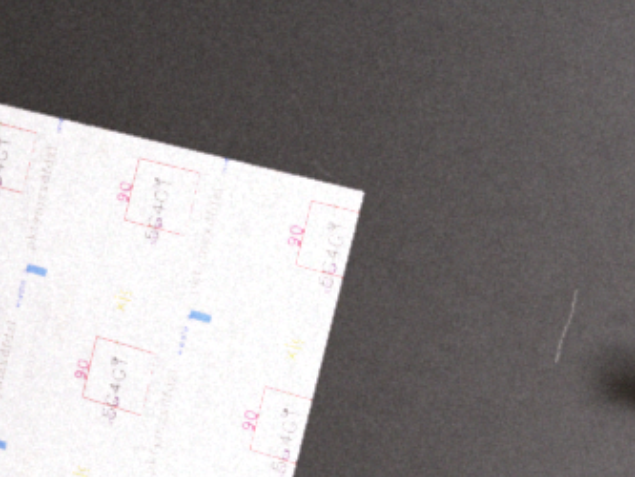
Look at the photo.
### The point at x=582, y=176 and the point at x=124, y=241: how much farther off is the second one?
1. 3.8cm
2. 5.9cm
2. 5.9cm

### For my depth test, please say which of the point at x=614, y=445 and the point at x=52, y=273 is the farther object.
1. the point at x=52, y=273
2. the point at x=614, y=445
1. the point at x=52, y=273

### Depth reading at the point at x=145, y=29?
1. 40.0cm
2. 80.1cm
1. 40.0cm

